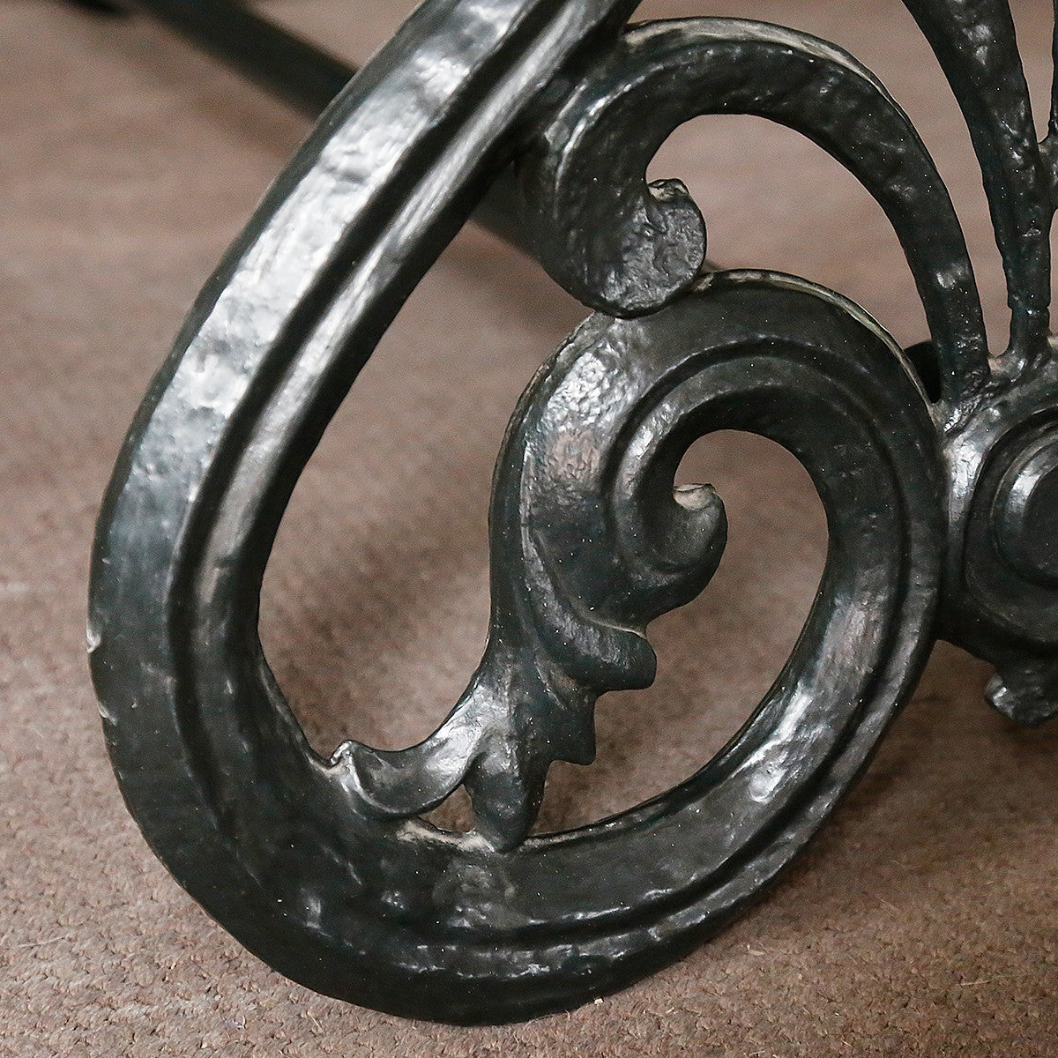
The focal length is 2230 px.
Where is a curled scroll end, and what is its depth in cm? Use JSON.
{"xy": [621, 244], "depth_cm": 49.1}
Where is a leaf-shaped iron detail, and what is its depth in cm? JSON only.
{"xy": [559, 599], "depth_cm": 52.0}
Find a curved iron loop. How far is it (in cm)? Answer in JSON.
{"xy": [607, 869], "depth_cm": 55.4}
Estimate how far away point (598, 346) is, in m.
0.510
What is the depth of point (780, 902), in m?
0.605
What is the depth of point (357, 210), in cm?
47.4
